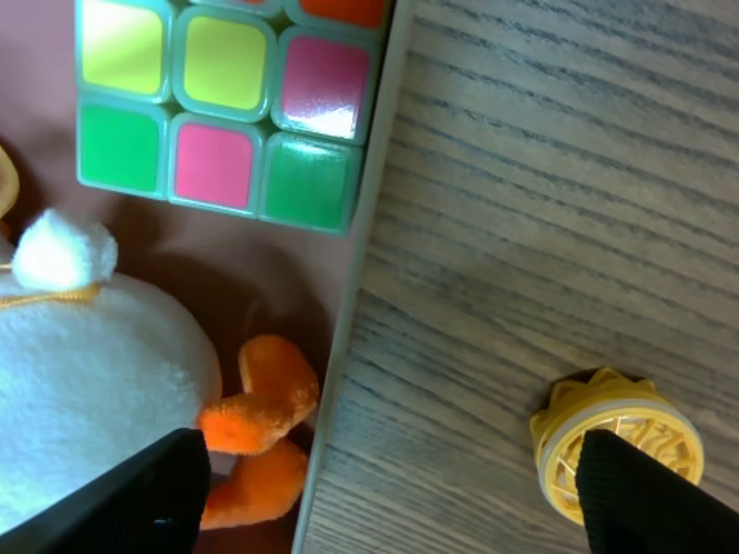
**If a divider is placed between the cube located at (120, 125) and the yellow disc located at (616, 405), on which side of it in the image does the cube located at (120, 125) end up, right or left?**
Left

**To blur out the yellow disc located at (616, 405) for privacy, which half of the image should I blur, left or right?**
Right

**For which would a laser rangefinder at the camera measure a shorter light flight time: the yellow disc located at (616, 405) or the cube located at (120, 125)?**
The cube

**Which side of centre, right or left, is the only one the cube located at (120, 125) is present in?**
Left

